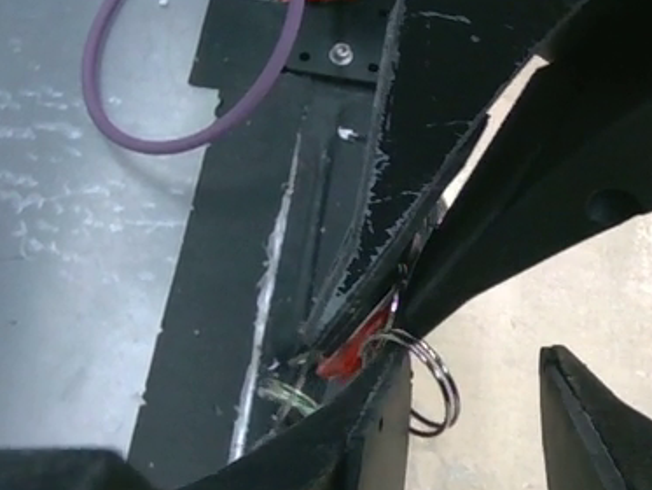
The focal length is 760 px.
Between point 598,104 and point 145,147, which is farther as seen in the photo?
point 145,147

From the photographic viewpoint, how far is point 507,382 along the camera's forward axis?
0.40 meters

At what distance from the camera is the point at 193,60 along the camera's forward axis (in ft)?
1.49

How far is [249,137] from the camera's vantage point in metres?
0.44

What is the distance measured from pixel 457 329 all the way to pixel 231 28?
220 mm

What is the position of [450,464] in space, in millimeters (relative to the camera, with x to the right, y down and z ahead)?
(63, 110, 382)

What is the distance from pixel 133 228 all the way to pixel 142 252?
1.5cm

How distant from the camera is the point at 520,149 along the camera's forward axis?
4.78 inches

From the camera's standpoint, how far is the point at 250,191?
42.6 centimetres

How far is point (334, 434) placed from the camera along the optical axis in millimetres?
94

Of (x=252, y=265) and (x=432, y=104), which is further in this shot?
(x=252, y=265)

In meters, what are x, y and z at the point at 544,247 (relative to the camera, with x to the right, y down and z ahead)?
(0.036, 0.001, 0.123)

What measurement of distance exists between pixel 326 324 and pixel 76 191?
30.1cm

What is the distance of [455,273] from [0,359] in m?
0.32

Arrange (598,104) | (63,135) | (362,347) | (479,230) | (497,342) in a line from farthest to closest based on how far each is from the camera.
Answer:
(63,135)
(497,342)
(362,347)
(479,230)
(598,104)

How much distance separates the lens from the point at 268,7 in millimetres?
465

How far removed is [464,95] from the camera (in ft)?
0.34

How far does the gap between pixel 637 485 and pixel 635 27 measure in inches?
2.32

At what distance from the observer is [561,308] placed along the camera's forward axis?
1.339ft

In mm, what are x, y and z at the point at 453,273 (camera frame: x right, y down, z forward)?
(23, 5, 136)

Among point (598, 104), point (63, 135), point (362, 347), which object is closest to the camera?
point (598, 104)

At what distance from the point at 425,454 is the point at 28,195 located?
9.53 inches

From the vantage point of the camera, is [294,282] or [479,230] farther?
[294,282]
